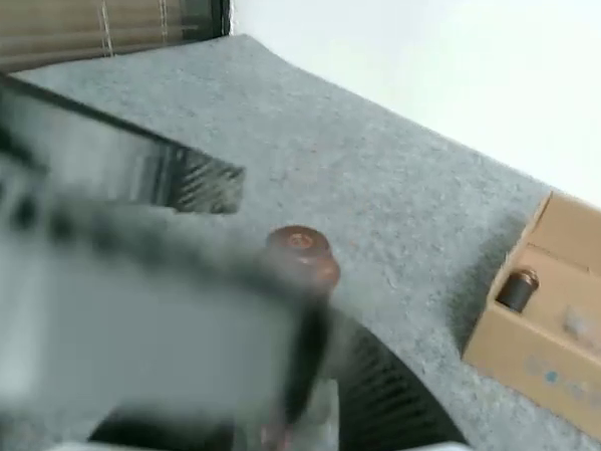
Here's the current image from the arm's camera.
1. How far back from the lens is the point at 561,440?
Around 24.1 cm
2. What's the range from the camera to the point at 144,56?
Around 68.7 cm
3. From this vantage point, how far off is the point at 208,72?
Around 65.7 cm
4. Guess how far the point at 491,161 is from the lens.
Around 49.9 cm
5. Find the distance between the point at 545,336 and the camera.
Around 23.5 cm
